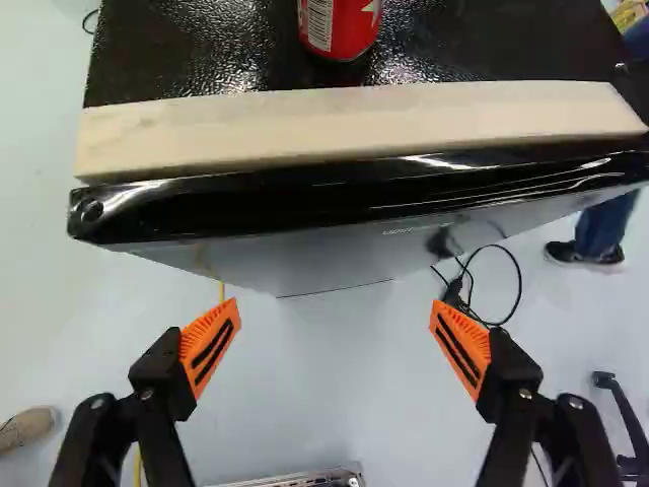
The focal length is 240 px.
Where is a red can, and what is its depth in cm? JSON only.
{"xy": [340, 22], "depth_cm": 14.9}
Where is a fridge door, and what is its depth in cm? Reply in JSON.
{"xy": [355, 198], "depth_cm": 17.1}
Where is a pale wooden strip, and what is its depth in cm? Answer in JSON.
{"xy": [335, 124], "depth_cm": 16.4}
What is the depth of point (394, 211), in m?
0.179
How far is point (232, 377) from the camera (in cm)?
82.9
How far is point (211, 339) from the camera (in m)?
0.142
